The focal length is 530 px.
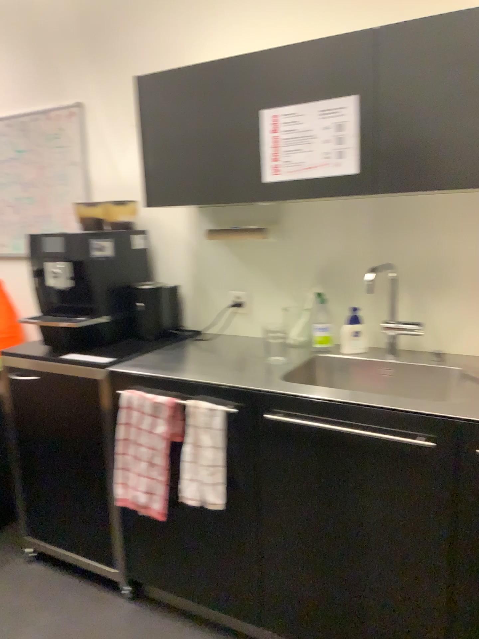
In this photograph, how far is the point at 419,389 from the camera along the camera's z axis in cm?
156

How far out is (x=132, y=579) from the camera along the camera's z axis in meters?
1.98

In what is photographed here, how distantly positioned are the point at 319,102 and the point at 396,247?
0.59 metres

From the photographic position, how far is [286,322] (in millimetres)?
2133

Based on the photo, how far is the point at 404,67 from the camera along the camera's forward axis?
1.44 metres

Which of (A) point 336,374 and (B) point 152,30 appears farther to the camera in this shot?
(B) point 152,30

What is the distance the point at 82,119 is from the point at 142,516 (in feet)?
5.74

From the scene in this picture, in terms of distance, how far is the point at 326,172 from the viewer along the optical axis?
1.58 meters

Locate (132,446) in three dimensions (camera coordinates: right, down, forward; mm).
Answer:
(-354, 448, 1785)

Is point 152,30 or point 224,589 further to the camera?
point 152,30

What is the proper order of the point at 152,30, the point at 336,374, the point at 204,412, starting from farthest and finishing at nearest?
the point at 152,30 > the point at 336,374 > the point at 204,412

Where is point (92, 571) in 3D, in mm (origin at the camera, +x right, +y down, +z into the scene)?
(-570, 1011, 2088)

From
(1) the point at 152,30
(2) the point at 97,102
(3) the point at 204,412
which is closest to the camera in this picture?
(3) the point at 204,412

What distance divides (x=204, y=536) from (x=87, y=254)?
1122mm

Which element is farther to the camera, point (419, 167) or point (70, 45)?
point (70, 45)

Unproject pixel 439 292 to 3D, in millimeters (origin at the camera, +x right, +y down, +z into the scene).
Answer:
(685, -70, 1826)

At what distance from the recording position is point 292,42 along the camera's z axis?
1871mm

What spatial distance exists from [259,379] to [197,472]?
34 cm

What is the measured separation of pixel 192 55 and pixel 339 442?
5.17 feet

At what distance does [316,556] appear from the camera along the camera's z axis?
1.54 metres

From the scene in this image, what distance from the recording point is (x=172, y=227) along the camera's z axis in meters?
2.29

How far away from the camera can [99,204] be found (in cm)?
236

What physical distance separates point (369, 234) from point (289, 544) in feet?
3.50
